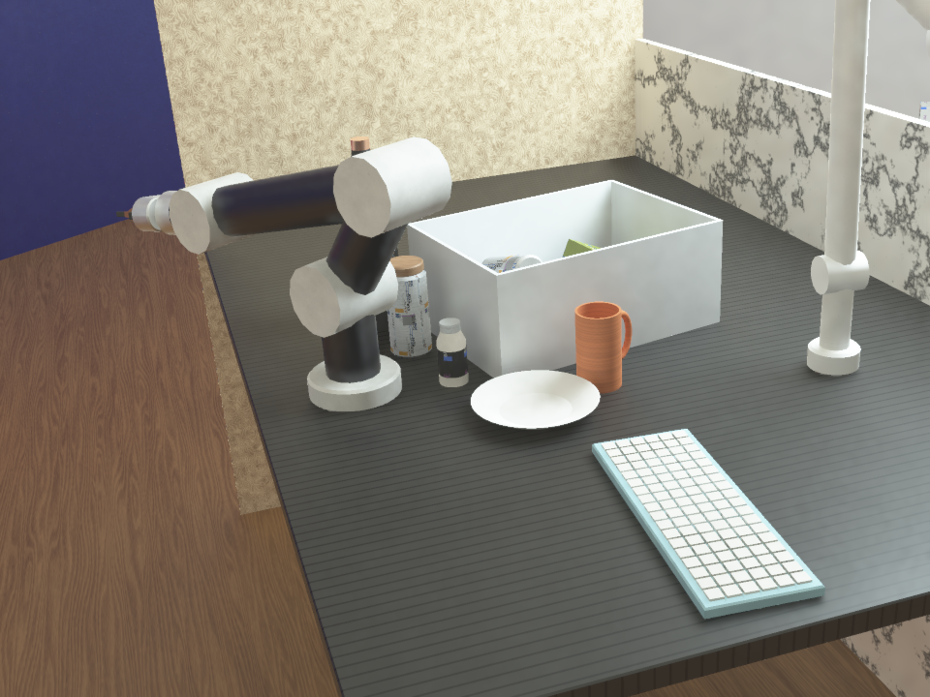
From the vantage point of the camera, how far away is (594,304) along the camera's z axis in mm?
1606

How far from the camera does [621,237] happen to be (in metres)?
1.987

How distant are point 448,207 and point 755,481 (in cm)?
127.9

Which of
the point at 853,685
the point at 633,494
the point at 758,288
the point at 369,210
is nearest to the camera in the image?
the point at 633,494

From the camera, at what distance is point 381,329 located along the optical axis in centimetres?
186.2

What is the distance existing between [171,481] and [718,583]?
2.139 metres

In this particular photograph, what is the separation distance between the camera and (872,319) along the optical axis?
1770 mm

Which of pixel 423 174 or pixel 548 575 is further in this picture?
pixel 423 174

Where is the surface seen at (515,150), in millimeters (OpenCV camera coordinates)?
(122, -474, 2687)

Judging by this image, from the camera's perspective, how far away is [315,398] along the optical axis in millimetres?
1604

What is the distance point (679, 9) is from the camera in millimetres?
4975

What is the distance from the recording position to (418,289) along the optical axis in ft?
5.583

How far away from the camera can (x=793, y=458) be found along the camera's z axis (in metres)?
1.397

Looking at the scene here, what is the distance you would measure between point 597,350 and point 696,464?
25.9 cm

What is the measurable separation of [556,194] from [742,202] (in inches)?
22.61

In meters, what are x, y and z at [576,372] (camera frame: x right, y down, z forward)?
(0.161, 0.034, 1.612)

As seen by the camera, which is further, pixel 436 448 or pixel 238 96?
pixel 238 96
